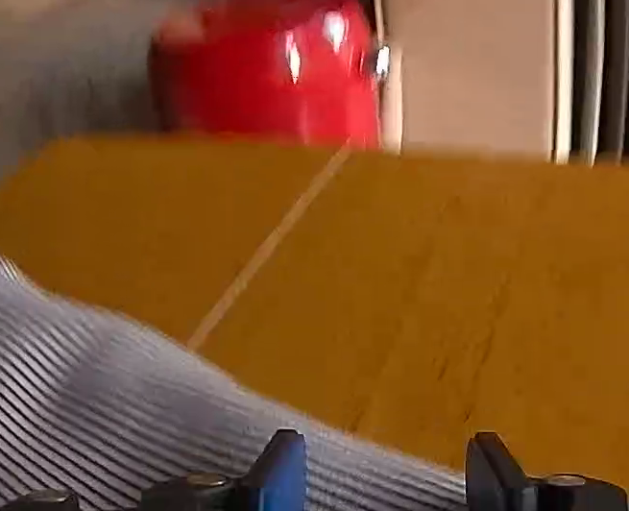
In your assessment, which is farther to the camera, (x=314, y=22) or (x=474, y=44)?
(x=474, y=44)

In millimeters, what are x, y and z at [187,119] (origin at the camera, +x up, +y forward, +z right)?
(137, 714, -129)

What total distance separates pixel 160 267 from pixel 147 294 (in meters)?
0.022

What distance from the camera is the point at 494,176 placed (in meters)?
0.384

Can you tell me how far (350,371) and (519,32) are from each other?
0.686 m

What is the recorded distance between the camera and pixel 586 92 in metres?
1.011

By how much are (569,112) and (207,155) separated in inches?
27.71

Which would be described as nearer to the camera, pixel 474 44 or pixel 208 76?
pixel 208 76

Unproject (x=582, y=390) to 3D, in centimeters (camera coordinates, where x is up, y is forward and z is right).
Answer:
(-4.9, 24.5, 9.6)

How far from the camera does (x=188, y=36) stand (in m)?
0.692

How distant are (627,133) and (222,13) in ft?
2.324

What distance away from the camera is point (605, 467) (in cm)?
21.5

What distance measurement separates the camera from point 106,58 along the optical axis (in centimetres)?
108.2

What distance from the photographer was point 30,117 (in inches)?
46.21

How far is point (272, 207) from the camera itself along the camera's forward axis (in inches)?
15.50

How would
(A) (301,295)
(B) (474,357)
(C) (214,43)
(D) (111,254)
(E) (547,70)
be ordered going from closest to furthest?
(B) (474,357) → (A) (301,295) → (D) (111,254) → (C) (214,43) → (E) (547,70)

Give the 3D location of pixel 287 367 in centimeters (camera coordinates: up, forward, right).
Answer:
(-4.4, 28.3, -1.1)

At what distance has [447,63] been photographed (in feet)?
2.873

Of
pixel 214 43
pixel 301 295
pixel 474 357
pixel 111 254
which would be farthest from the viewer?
pixel 214 43

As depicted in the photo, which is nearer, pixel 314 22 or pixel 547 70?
pixel 314 22

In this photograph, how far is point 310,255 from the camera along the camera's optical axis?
34.7 cm

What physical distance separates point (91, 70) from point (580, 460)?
1.042 metres

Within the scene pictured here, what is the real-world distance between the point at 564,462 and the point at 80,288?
0.820 feet
